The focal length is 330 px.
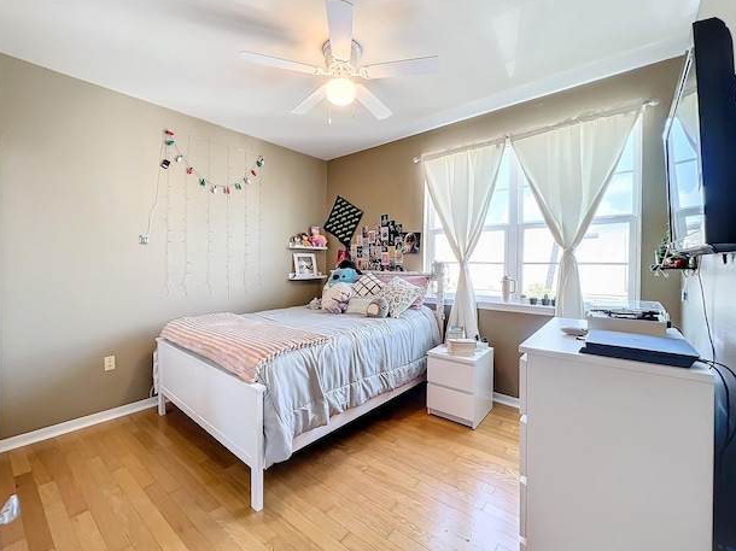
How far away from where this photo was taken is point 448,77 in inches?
95.5

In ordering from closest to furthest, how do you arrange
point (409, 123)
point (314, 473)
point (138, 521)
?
point (138, 521)
point (314, 473)
point (409, 123)

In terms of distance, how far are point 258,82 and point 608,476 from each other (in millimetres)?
2981

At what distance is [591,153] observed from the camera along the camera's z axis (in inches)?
98.7

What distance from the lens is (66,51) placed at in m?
2.09

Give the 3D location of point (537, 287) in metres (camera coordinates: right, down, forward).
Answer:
(1.47, 0.10, 2.87)

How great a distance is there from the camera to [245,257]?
3509 millimetres

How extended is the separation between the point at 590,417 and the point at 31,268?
3330mm

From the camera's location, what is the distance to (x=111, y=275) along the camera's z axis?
2.59 metres

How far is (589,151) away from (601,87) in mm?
496

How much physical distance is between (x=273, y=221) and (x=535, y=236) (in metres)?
2.72

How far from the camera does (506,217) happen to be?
304 centimetres

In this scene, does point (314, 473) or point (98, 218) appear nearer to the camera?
point (314, 473)

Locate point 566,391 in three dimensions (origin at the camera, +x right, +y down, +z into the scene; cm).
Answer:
(67, 39, 113)

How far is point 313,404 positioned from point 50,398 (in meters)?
2.04

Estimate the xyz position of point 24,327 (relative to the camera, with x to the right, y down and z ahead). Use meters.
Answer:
(-2.39, 0.36, 2.23)

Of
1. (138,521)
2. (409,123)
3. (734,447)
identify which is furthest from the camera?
(409,123)

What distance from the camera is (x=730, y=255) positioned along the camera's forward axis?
113cm

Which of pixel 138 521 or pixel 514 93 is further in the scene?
pixel 514 93

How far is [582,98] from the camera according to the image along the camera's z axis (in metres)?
2.59

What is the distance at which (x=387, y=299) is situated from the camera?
3079 mm

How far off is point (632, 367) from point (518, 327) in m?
1.95

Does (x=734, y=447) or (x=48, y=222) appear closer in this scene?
(x=734, y=447)
